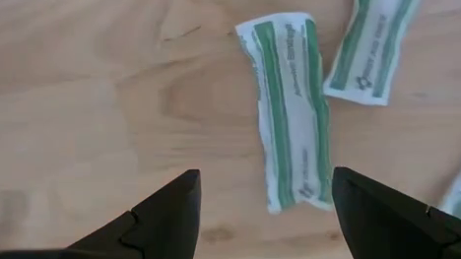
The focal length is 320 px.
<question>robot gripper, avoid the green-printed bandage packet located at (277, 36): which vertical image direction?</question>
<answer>Down</answer>
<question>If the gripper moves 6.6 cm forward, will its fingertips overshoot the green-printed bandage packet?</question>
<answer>Yes</answer>
